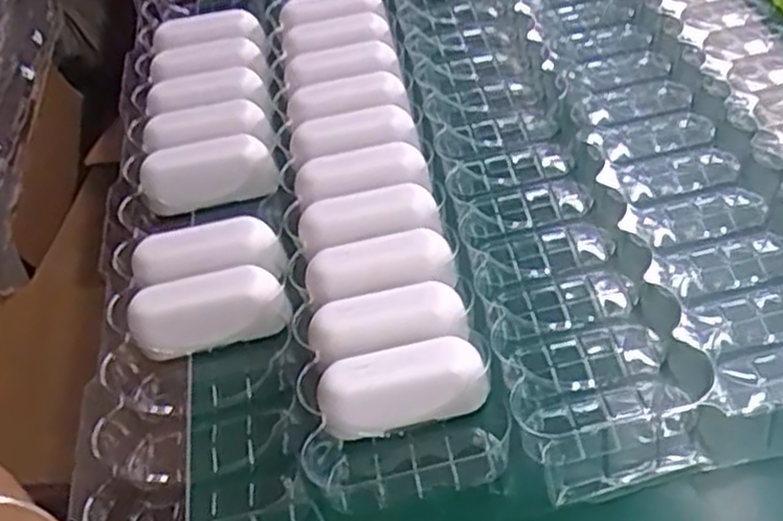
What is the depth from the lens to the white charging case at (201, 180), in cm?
37.9
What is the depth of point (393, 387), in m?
0.28
